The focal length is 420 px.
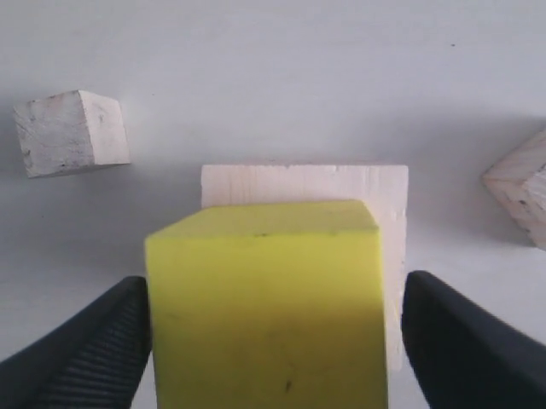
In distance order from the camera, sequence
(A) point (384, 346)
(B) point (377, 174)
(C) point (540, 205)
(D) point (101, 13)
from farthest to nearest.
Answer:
1. (D) point (101, 13)
2. (C) point (540, 205)
3. (B) point (377, 174)
4. (A) point (384, 346)

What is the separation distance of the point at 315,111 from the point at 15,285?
22.0cm

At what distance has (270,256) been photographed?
10.1 cm

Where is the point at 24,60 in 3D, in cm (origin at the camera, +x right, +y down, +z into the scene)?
(-15.0, -7.8, 25.9)

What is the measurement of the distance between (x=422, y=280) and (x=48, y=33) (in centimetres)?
25.5

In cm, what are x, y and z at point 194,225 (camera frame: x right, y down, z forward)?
(-2.2, 1.1, 12.0)

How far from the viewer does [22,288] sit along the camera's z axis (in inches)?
10.76

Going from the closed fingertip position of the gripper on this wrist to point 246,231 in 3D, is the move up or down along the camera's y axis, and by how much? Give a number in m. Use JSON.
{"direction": "up", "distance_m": 0.023}

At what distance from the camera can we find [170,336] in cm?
10.3

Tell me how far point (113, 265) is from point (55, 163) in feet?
0.252

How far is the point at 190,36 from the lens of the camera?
243mm

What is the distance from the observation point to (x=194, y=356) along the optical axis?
4.07 inches

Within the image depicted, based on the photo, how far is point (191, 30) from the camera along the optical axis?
0.243m

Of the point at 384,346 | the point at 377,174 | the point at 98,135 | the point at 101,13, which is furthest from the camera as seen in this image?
the point at 101,13

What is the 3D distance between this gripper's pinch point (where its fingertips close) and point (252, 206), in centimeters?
4.6

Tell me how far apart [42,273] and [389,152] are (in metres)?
0.227

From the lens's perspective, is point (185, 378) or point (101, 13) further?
point (101, 13)

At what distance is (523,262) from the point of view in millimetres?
229

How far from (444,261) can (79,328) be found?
20.1 centimetres

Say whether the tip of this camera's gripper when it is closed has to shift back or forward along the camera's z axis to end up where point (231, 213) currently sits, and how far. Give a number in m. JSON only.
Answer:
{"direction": "forward", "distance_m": 0.022}

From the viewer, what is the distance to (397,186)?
0.514ft

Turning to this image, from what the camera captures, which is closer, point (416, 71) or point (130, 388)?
point (130, 388)

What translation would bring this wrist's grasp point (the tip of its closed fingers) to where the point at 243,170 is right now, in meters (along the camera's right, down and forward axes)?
(-0.012, -0.041, 0.044)

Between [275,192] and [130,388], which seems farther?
[275,192]

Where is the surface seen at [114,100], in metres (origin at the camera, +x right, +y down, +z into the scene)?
(-0.093, -0.053, 0.252)

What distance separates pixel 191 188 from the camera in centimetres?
25.1

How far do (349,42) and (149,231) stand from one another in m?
0.160
